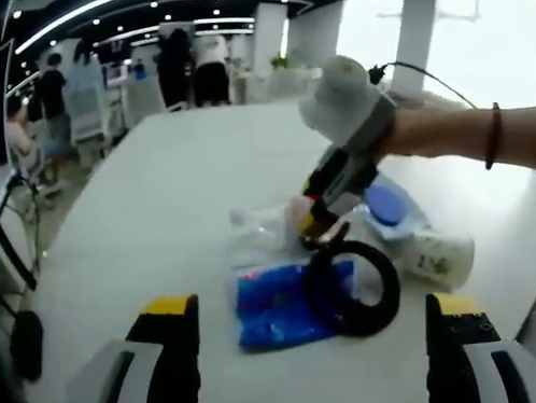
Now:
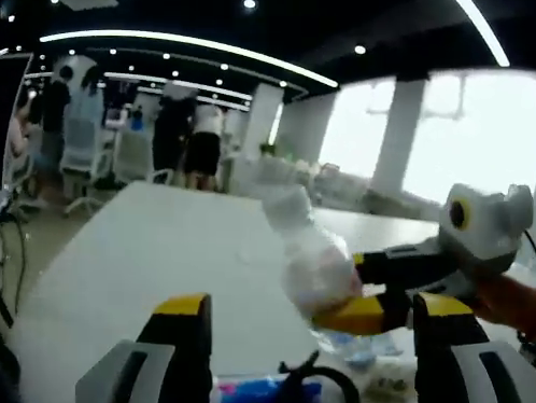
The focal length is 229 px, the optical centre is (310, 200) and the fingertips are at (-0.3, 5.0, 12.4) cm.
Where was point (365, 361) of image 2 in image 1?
[402, 237]
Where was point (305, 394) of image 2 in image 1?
[335, 276]
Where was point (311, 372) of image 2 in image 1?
[342, 248]
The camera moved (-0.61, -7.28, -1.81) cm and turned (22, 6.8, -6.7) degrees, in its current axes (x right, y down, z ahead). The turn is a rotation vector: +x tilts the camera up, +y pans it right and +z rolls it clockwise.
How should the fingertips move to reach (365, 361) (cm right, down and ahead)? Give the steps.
Match in image 1: (402, 237)
Lens distortion: too large to triangulate
Depth by eye ≈ 28.2 cm
Right of the camera ≈ 8.5 cm
Down from the camera ≈ 24.8 cm
From the fingertips = (right, down, depth) - fingertips = (8.5, 24.8, 28.2) - (-0.3, 5.0, 12.4) = (8.8, 19.8, 15.8) cm
Is that point where the fingertips would close? no
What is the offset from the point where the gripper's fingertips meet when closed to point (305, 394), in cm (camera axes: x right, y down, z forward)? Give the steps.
Match in image 1: (335, 276)
Lens distortion: too large to triangulate
Depth by eye ≈ 19.4 cm
Right of the camera ≈ -0.6 cm
Down from the camera ≈ 22.6 cm
From the fingertips = (right, down, depth) - fingertips = (-0.6, 22.6, 19.4) - (-0.3, 5.0, 12.4) = (-0.3, 17.6, 7.0) cm
Is that point where the fingertips would close? no
